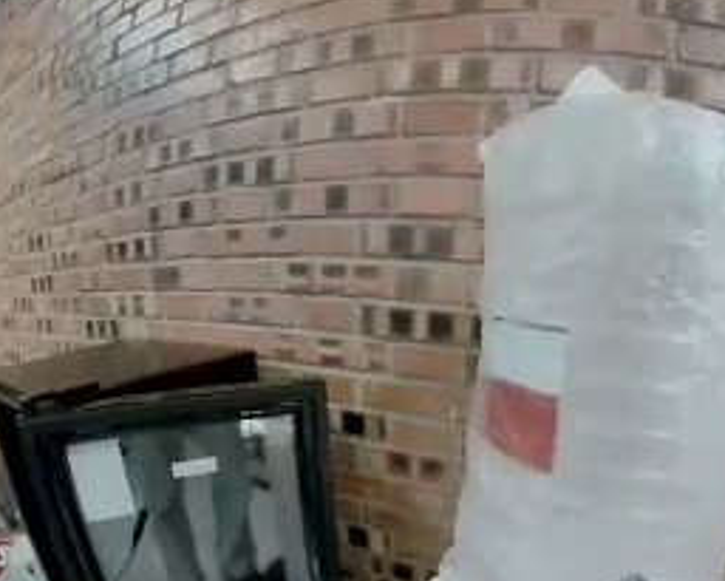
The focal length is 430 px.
Looking through the camera, the spot at x=281, y=554 is about 21.2 inches away.
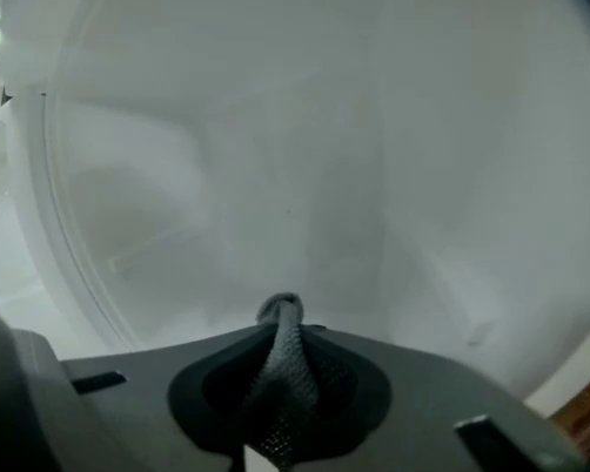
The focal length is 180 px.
Looking through the camera, the spot at x=339, y=269 is about 7.0 inches away.
